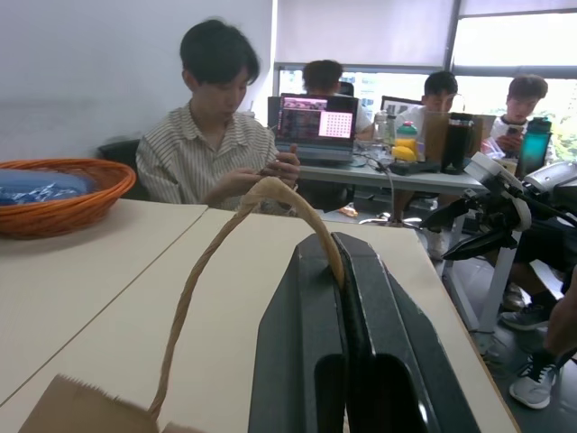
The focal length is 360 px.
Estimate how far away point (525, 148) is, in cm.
108.9
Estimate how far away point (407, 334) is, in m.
0.062
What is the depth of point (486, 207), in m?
0.443
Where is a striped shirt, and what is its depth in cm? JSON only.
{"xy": [178, 166], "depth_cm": 94.8}
